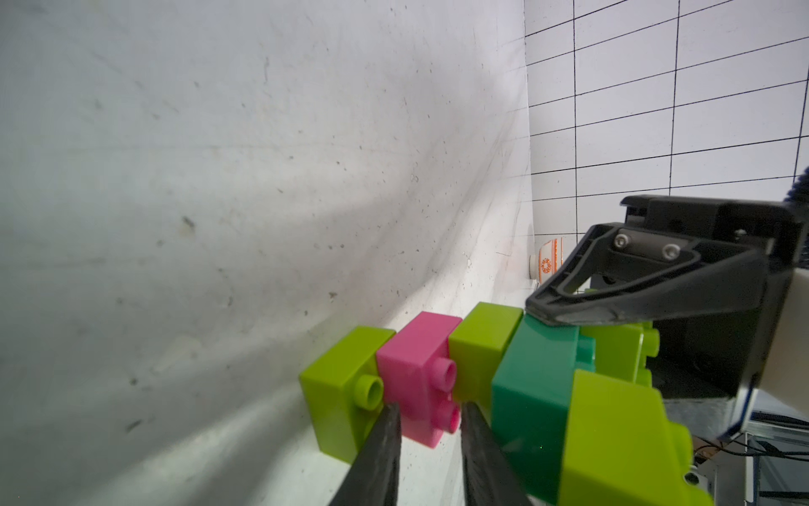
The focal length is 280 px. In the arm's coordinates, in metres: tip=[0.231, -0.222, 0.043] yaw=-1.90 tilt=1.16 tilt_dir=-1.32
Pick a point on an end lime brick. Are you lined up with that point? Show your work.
End lime brick: at (342, 395)
Spot straight below the gripper: (413, 414)
Offset right in the picture ≈ -0.022 m
Offset up in the picture ≈ 0.011 m
Picture right, in the arm's axes = (cos(yaw), sin(yaw)) = (cos(-1.90), sin(-1.90)) = (-0.323, -0.946)
Picture up, in the arm's axes = (-sin(yaw), cos(yaw)) = (0.946, -0.323)
Move = offset right × picture right + offset up × picture up = -0.022 × (-0.323, -0.946) + 0.011 × (0.946, -0.323) = (0.018, 0.017) m
Target = tip + move = (0.231, -0.222) + (0.018, 0.017) = (0.249, -0.205) m
Distance to move = √(0.018² + 0.017²) = 0.025 m
Lined up (within 0.02 m)? 0.025 ≥ 0.02, so no
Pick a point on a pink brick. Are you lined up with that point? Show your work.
Pink brick: at (416, 364)
Spot straight below the gripper: (413, 414)
Offset right in the picture ≈ -0.007 m
Offset up in the picture ≈ 0.018 m
Picture right, in the arm's axes = (cos(yaw), sin(yaw)) = (cos(-1.90), sin(-1.90)) = (-0.323, -0.946)
Picture up, in the arm's axes = (-sin(yaw), cos(yaw)) = (0.946, -0.323)
Move = offset right × picture right + offset up × picture up = -0.007 × (-0.323, -0.946) + 0.018 × (0.946, -0.323) = (0.019, 0.001) m
Target = tip + move = (0.231, -0.222) + (0.019, 0.001) = (0.250, -0.221) m
Distance to move = √(0.019² + 0.001²) = 0.019 m
Lined up (within 0.02 m)? 0.019 < 0.02, so yes
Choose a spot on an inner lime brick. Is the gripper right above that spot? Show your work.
Inner lime brick: at (480, 341)
Spot straight below the gripper: (413, 414)
Offset right in the picture ≈ 0.012 m
Offset up in the picture ≈ 0.022 m
Picture right, in the arm's axes = (cos(yaw), sin(yaw)) = (cos(-1.90), sin(-1.90)) = (-0.323, -0.946)
Picture up, in the arm's axes = (-sin(yaw), cos(yaw)) = (0.946, -0.323)
Move = offset right × picture right + offset up × picture up = 0.012 × (-0.323, -0.946) + 0.022 × (0.946, -0.323) = (0.017, -0.018) m
Target = tip + move = (0.231, -0.222) + (0.017, -0.018) = (0.248, -0.240) m
Distance to move = √(0.017² + (-0.018)²) = 0.025 m
Lined up (within 0.02 m)? 0.025 ≥ 0.02, so no
